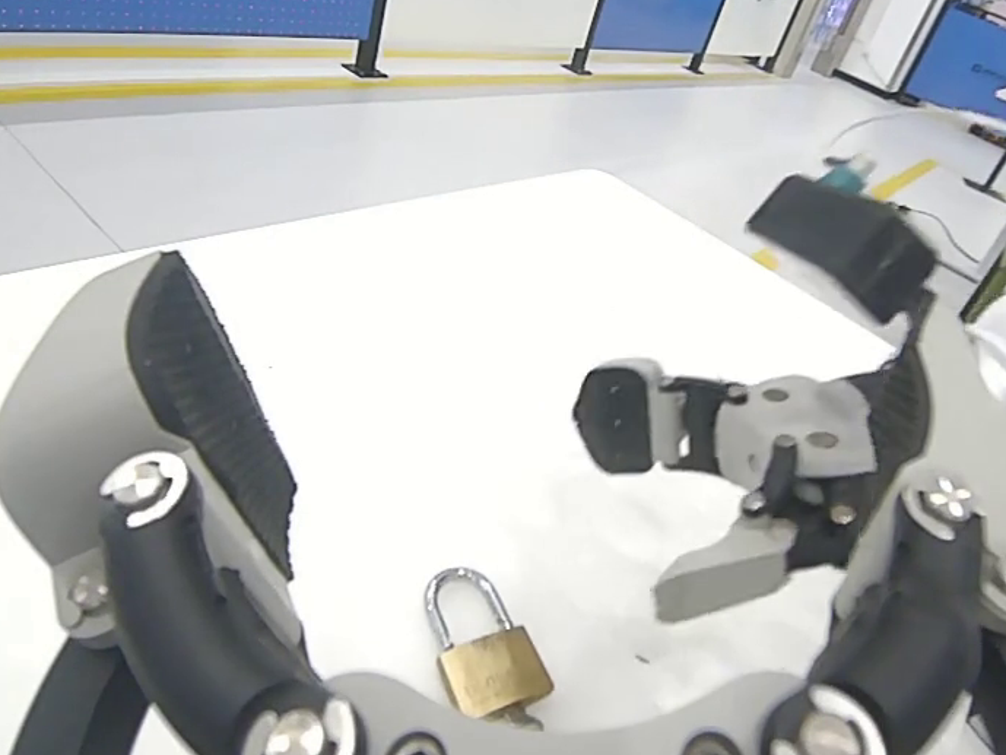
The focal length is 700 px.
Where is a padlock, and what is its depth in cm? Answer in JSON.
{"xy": [492, 673], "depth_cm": 31.5}
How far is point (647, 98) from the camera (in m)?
3.729
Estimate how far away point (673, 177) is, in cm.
286.8
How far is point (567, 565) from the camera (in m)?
0.392
